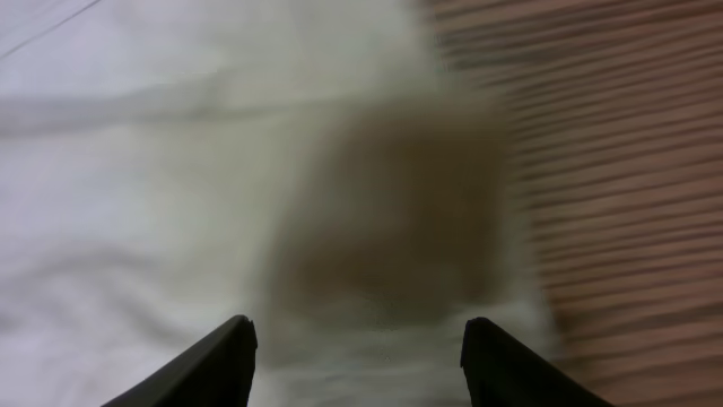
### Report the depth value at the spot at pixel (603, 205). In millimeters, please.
114

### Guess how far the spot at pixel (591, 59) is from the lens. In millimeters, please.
110

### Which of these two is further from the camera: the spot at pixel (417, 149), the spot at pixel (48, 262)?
spot at pixel (48, 262)

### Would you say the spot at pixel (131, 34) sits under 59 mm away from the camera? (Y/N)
N

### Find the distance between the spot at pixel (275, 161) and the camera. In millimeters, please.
129

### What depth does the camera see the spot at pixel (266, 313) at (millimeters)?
135

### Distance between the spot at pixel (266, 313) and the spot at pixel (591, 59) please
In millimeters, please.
137

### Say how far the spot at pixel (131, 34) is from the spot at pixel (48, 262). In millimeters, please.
98

